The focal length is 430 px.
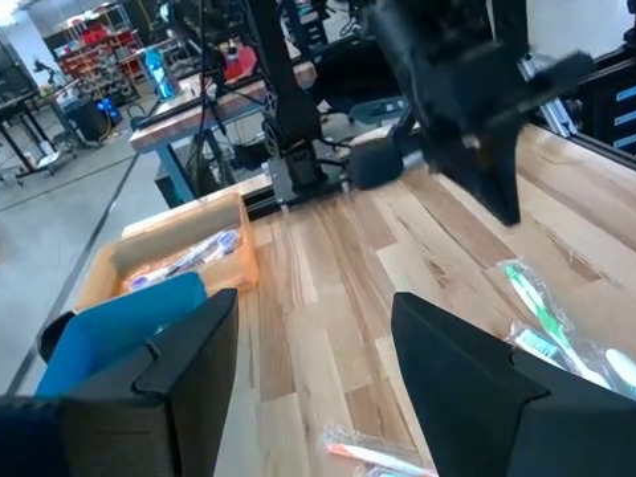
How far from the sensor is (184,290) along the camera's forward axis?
0.532m

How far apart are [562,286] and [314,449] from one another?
27.7cm

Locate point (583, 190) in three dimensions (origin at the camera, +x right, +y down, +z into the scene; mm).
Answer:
(315, -58, 535)

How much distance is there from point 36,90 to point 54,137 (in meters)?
0.611

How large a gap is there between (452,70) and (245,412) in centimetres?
34.8

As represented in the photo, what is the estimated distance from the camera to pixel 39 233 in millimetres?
3696

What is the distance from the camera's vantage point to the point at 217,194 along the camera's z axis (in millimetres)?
877

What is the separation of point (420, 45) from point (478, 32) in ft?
0.133

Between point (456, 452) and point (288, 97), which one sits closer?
point (456, 452)

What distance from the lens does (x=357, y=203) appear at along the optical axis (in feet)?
2.232

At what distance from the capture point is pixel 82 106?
5.112 metres

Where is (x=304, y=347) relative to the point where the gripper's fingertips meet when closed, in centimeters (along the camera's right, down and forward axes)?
(-1.7, 9.8, 35.2)

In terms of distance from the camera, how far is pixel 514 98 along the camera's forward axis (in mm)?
312

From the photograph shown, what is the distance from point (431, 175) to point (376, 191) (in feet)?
0.279

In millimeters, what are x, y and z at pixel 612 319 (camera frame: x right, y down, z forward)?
(248, 69, 380)

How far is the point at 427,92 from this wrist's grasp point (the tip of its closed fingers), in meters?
0.266

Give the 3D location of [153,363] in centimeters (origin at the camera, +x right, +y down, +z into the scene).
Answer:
(-2.6, 2.0, 6.6)

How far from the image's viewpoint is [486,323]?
1.366 feet

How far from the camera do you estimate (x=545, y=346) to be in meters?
0.367

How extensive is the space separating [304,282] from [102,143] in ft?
19.273

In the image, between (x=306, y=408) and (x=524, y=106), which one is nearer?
(x=524, y=106)

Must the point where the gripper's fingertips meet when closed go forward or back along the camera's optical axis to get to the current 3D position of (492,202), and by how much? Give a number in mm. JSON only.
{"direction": "forward", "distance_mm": 234}

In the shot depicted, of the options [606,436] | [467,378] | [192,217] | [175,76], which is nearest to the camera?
[606,436]

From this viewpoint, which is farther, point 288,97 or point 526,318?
point 288,97

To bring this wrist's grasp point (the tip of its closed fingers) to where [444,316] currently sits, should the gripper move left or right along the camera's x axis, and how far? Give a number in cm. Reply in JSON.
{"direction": "right", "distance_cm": 2.5}

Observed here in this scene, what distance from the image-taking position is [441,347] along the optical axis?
3.21 inches

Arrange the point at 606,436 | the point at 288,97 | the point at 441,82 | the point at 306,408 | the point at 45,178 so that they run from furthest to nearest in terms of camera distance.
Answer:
the point at 45,178 > the point at 288,97 > the point at 306,408 > the point at 441,82 > the point at 606,436
